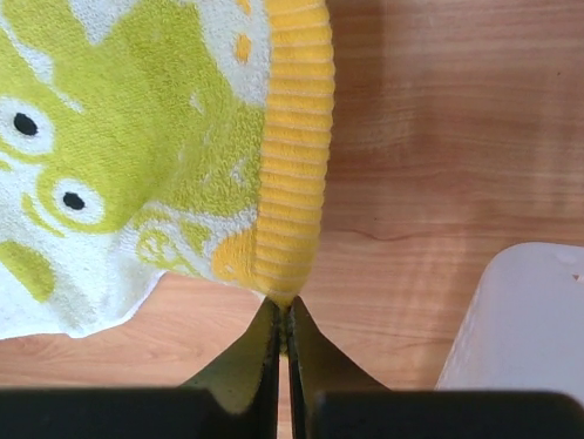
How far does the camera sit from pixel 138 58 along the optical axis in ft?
0.487

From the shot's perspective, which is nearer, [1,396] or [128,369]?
[1,396]

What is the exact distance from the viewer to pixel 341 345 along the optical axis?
226 millimetres

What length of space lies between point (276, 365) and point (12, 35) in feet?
0.461

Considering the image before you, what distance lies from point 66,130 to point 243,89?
0.233 ft

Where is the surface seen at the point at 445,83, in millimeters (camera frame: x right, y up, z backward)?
(48, 42, -144)

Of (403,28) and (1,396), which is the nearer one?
(1,396)

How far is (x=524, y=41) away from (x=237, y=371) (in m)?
0.122

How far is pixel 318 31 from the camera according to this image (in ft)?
0.403

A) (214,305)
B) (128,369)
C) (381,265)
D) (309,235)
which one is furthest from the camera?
(128,369)

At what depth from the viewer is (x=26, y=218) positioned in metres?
0.199

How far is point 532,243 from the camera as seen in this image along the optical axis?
17.2 centimetres

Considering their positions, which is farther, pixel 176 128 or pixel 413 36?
pixel 176 128

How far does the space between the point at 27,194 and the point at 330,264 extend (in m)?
0.131

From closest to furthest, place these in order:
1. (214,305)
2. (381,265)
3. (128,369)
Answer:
(381,265) → (214,305) → (128,369)

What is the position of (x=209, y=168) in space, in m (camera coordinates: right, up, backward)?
(-0.030, 0.018, -0.163)

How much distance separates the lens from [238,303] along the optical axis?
218 millimetres

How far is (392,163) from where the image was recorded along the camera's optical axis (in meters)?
0.163

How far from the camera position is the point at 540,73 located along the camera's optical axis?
13.8 cm

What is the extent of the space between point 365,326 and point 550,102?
0.401ft

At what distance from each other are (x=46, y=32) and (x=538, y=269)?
0.597ft

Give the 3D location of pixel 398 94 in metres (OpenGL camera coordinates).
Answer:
(0.034, 0.040, -0.148)

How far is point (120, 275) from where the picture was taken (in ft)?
0.684
